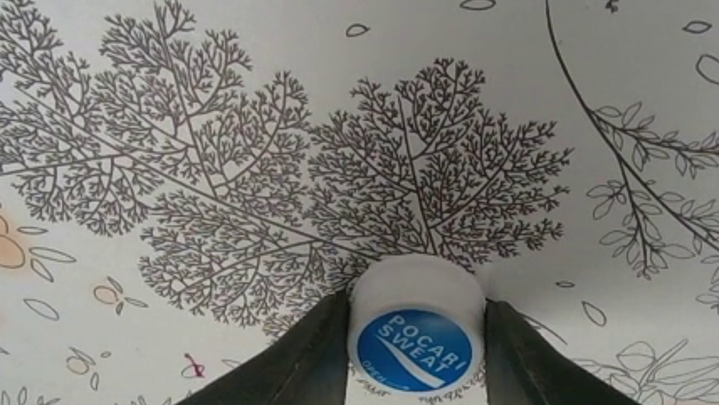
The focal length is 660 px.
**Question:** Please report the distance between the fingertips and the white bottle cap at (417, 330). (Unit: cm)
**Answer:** 1.3 cm

